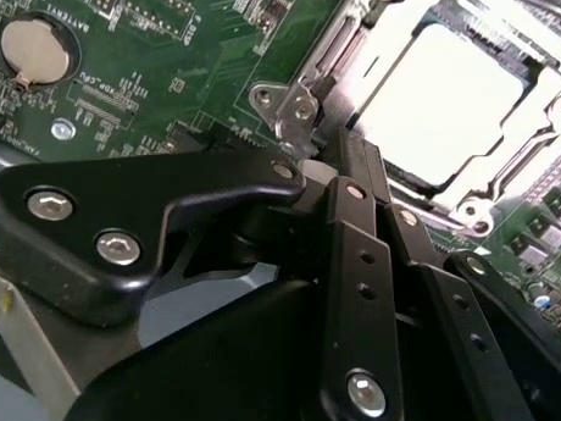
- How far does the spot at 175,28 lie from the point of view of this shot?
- About 147 mm.
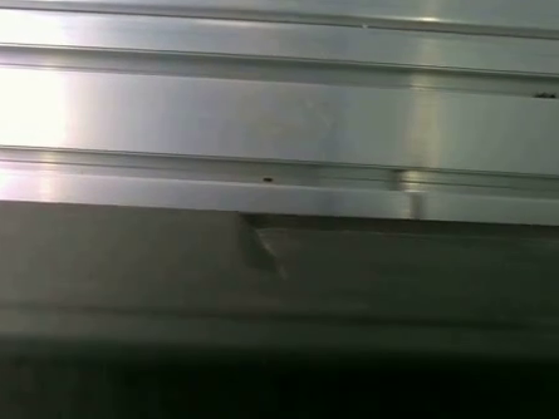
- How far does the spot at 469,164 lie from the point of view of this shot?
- About 222 mm.
